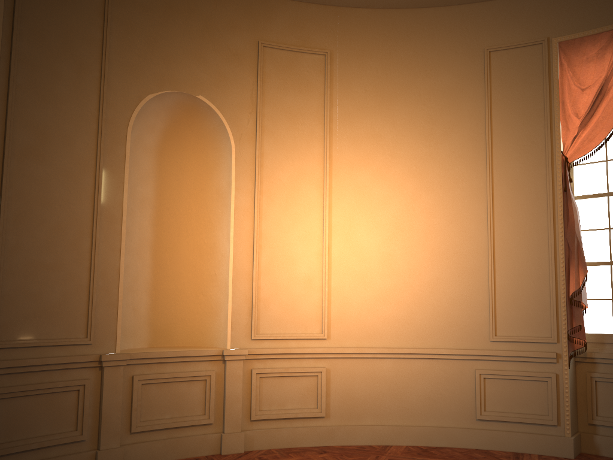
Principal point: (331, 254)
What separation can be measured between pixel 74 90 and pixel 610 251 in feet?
15.3

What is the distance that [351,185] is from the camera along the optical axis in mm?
5157

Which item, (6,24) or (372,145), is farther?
(372,145)

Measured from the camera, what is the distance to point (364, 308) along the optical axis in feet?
16.6

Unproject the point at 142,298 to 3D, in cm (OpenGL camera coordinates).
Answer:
(-169, -39, -476)

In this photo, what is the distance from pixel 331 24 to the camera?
5287 millimetres

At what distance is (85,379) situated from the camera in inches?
158

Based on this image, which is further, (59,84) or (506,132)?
(506,132)

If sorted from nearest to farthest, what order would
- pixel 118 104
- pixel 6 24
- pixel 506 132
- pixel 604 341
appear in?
pixel 6 24, pixel 118 104, pixel 604 341, pixel 506 132

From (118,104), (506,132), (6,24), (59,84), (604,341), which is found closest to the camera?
(6,24)

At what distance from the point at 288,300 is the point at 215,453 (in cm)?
146

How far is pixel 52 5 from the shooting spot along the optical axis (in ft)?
13.1

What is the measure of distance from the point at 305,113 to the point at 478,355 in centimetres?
281

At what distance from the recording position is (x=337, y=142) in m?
5.18

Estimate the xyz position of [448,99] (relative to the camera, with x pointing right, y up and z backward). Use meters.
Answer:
(1.15, 1.52, -5.20)

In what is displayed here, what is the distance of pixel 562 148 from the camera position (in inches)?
191

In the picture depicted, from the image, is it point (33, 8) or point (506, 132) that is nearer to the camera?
point (33, 8)

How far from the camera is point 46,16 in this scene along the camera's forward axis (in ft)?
13.0

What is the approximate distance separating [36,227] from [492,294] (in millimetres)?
3816

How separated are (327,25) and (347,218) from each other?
1.95m

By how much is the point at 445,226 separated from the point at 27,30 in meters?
3.76

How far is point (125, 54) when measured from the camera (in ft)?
14.4

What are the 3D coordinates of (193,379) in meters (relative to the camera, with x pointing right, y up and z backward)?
(-1.17, -1.06, -4.52)
